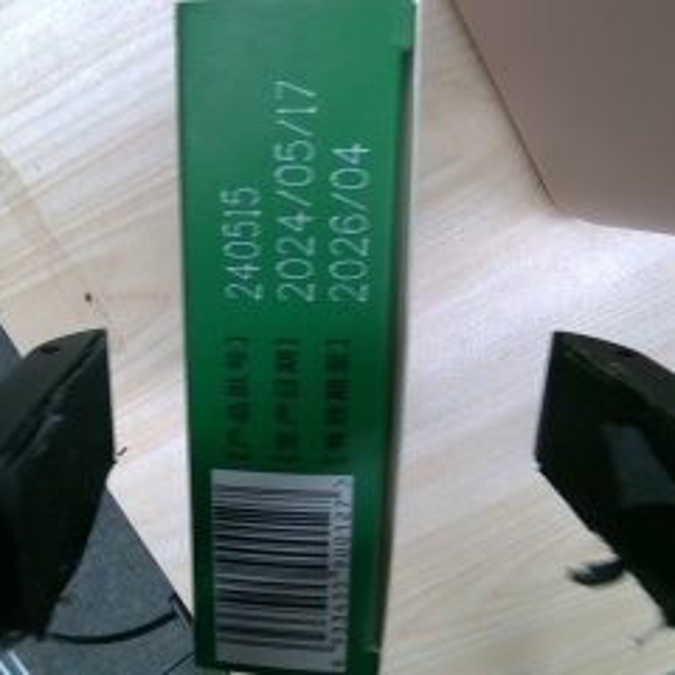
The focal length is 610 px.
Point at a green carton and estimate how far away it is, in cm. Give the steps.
Position in the image: (296, 338)
Endpoints: (187, 337), (403, 337)
Span in the image = 403 - 187 = 216 px
True span ≈ 2.9 cm
Distance from the camera = focal length · true span / span in the image = 610 · 2.9 / 216 = 8.2 cm
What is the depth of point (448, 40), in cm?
20.1
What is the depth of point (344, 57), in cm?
7.1
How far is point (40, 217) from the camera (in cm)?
21.9
